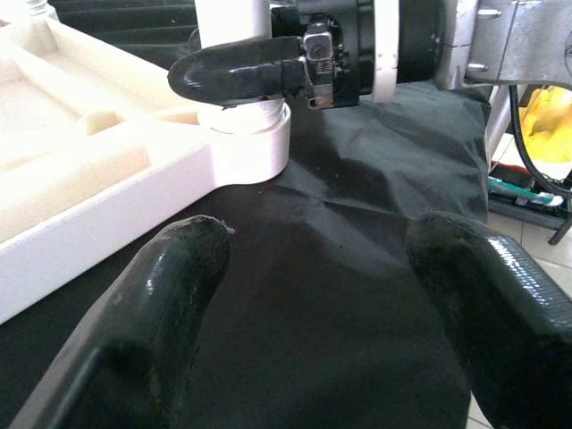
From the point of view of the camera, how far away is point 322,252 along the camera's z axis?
0.191m

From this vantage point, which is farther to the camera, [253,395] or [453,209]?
[453,209]

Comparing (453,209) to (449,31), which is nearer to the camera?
(449,31)

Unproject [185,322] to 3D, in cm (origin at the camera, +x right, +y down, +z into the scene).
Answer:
(-2.0, 2.1, 6.9)

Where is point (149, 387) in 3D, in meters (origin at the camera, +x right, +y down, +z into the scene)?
(-0.023, 0.028, 0.059)

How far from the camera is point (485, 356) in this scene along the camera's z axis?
6.8cm

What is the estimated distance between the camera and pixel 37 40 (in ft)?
1.141

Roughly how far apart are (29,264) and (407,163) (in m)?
0.220

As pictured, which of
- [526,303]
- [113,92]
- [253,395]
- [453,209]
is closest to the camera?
[526,303]

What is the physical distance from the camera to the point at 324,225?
204mm

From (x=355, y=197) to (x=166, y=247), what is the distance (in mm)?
160

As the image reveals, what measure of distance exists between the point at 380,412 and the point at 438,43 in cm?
15.3

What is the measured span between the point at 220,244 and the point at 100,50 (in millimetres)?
314

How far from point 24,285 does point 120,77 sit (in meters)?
0.227

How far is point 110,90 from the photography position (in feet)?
1.062

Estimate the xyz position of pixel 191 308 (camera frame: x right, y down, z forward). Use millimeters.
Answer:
(-19, 19, 73)

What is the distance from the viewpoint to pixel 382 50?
160 millimetres

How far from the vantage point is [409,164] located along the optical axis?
24.4 cm

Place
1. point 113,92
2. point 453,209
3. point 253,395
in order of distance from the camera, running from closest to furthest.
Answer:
point 253,395 → point 453,209 → point 113,92

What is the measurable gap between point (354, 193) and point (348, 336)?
3.72 inches

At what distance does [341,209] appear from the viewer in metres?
0.213

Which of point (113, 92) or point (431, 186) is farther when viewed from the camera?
point (113, 92)

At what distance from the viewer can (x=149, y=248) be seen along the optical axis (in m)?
0.075
